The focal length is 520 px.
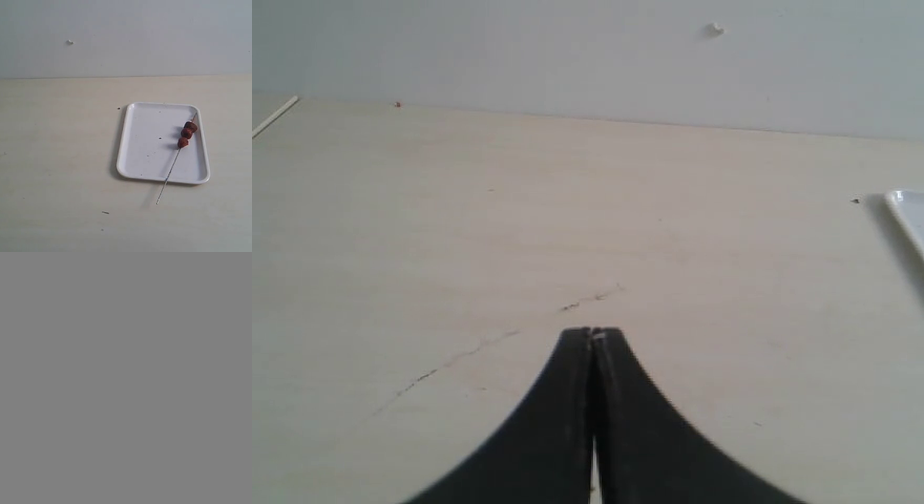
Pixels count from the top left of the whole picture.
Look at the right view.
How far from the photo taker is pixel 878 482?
0.280m

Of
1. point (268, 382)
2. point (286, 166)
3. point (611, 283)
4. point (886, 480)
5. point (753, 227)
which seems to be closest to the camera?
point (886, 480)

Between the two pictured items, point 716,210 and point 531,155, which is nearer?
point 716,210

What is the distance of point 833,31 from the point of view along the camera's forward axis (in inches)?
22.83

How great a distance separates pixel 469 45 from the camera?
0.600 m

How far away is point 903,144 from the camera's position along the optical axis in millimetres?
649

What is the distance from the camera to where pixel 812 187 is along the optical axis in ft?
1.798

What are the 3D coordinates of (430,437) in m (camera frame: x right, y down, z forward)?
(-0.086, 0.116, 0.290)

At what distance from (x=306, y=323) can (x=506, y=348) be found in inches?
5.40

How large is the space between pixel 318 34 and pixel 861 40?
0.615 meters

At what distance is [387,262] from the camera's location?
0.406 metres

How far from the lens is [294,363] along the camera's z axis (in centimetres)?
32.5

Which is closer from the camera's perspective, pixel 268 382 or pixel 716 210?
pixel 268 382

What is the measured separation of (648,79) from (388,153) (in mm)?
308

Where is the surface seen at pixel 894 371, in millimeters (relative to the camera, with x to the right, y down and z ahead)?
(206, 96, 348)

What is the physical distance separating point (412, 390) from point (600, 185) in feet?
0.920

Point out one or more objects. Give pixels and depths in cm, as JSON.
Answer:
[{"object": "tray", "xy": [909, 210], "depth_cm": 51.3}]

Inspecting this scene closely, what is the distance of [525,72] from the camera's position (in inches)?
24.34
